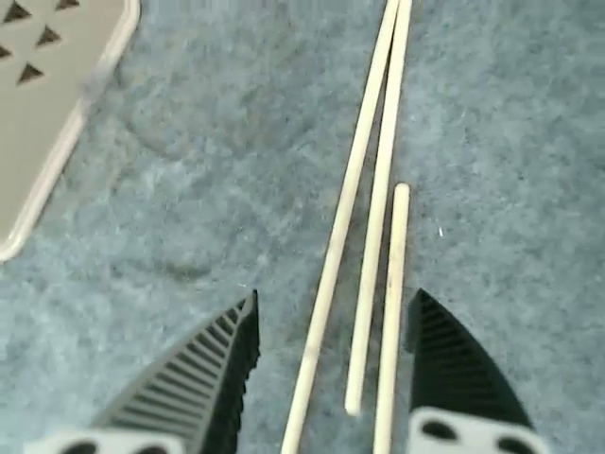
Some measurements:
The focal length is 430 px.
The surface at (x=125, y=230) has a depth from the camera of 0.201 m.
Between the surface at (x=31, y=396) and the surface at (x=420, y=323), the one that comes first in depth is the surface at (x=420, y=323).
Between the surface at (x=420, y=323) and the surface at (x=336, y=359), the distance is 0.074 m.
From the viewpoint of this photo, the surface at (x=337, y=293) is 0.178 m away.
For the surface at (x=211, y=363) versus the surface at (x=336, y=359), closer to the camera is the surface at (x=211, y=363).
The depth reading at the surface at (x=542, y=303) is 0.167 m.
